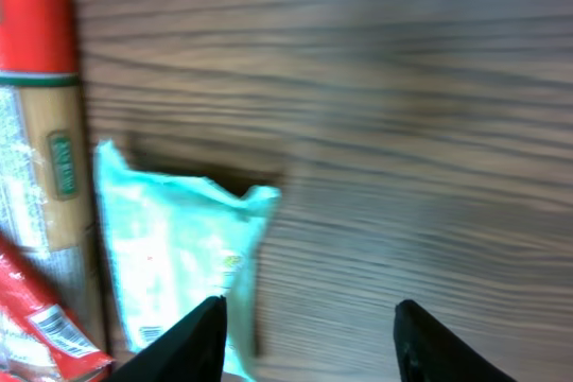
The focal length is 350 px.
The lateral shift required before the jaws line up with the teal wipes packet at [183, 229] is 0.056 m left.
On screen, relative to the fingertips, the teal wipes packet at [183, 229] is higher.
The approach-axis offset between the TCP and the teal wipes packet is 0.054 m.
